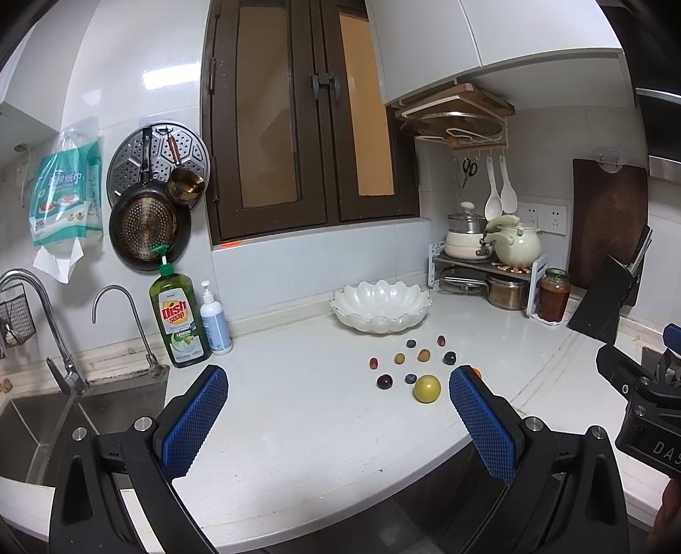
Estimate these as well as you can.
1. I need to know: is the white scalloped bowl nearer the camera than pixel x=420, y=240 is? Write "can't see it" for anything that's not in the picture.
yes
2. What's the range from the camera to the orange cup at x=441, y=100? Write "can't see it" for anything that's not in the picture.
can't see it
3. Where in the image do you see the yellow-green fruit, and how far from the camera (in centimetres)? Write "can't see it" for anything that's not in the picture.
x=427, y=388, 40.9 centimetres
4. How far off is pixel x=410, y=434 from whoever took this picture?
~35.2 centimetres
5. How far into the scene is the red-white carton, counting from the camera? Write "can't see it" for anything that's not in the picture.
can't see it
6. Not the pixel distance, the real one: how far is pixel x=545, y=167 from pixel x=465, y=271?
~48.4 centimetres
